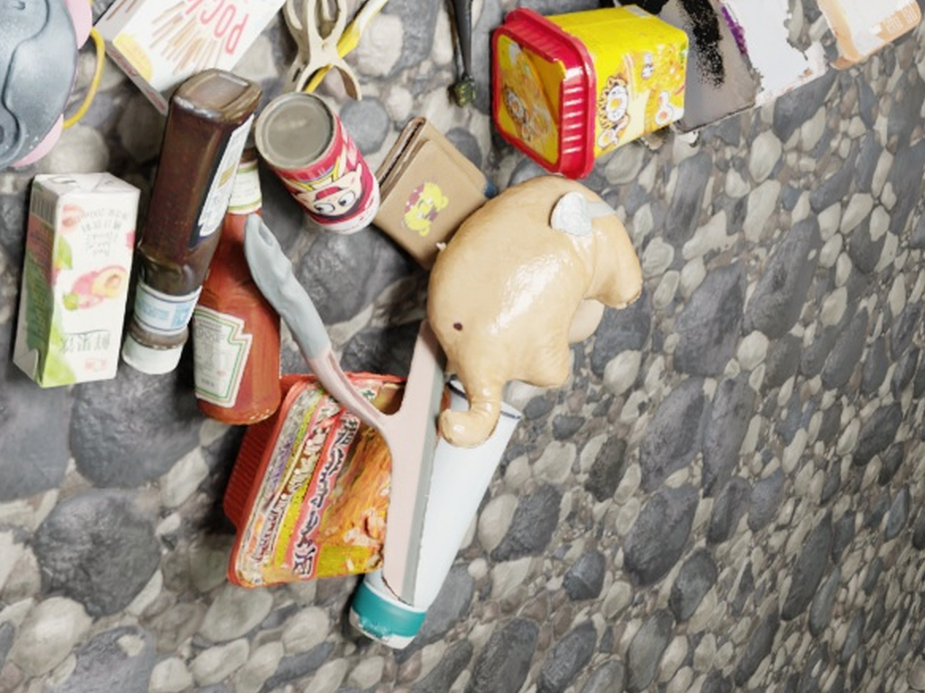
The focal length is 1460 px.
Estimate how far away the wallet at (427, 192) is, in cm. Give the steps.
Edges: (457, 146), (381, 231)
Physical size: about 8.7 cm
Size in the image = sqrt((457 - 381)^2 + (231 - 146)^2) = 114 px
Depth = focal length * physical size / size in the image = 1460 * 8.7 / 114 = 111.4 cm
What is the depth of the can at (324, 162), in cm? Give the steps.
Edges: (276, 97), (359, 230)
Physical size: about 10.4 cm
Size in the image = sqrt((359 - 276)^2 + (230 - 97)^2) = 157 px
Depth = focal length * physical size / size in the image = 1460 * 10.4 / 157 = 96.7 cm
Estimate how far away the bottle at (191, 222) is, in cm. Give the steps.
Edges: (224, 71), (134, 370)
Physical size: about 19.0 cm
Size in the image = sqrt((224 - 134)^2 + (370 - 71)^2) = 312 px
Depth = focal length * physical size / size in the image = 1460 * 19.0 / 312 = 88.9 cm
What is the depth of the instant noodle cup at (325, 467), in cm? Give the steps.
Edges: (305, 375), (305, 581)
Physical size: about 15.4 cm
Size in the image = 581 - 375 = 206 px
Depth = focal length * physical size / size in the image = 1460 * 15.4 / 206 = 109.1 cm
